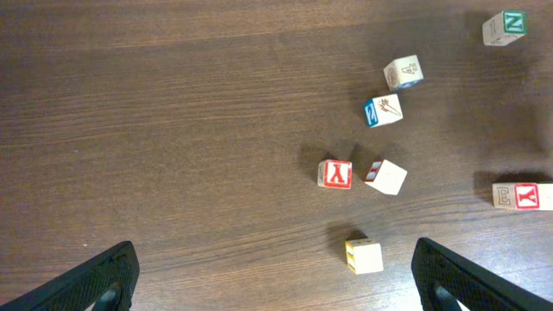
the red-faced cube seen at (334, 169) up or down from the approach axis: down
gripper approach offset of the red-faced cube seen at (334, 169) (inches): 8.0
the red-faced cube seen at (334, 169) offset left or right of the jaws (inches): right 2.5
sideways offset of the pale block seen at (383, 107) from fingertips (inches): right 4.8
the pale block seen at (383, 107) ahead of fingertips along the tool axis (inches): 9.6
